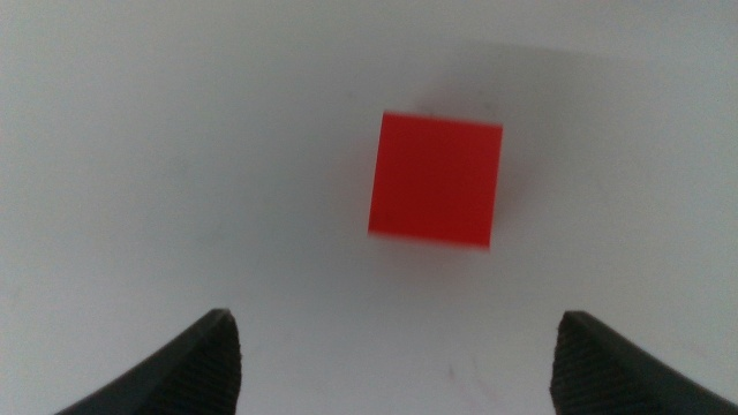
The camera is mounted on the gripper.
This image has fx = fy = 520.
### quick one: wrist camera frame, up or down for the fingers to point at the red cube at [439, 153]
up

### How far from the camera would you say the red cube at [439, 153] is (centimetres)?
about 20.8 cm

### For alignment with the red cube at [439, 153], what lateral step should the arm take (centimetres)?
2.2 cm right

